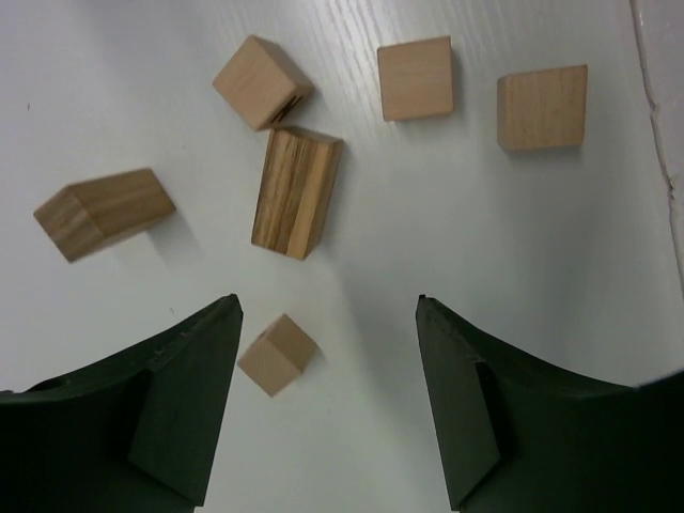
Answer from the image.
Which side of the fingers is the small cube at 279,357 on, and how far over? Report lengths in centimeters. 3.0 cm to the left
In which lateral direction, left or right, does the wood block at 91,214 sit relative to the gripper? Left
how far in front of the tool tip is the small cube at 279,357, along the approach
Report lengths in centimeters. 2.6 cm
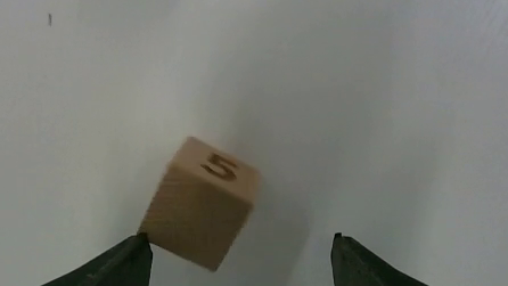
Which side of the fingers is the tan block at 201,207 on, and how far over? Report lengths in centimeters. 1.1 cm to the left
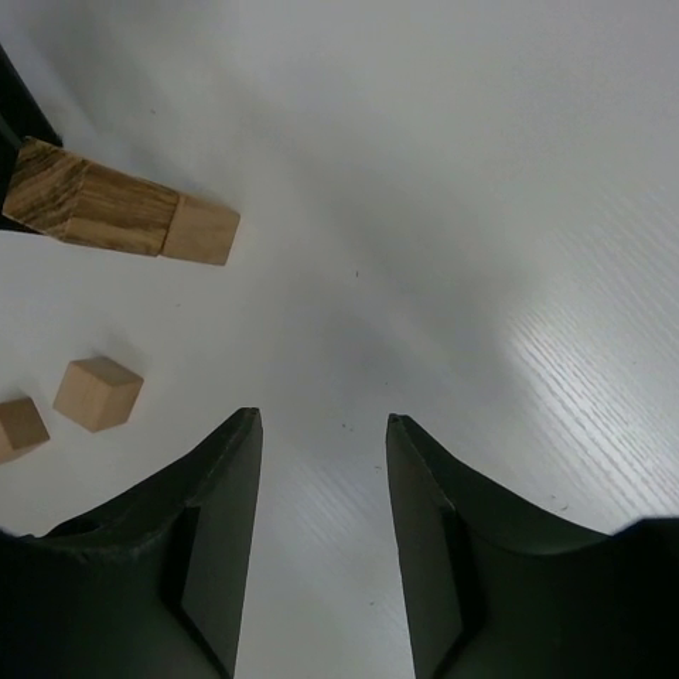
Which side of the fingers is the small light tan wooden cube at 98,392 on, and how far over? Report lengths in centimeters. 11.9 cm to the left
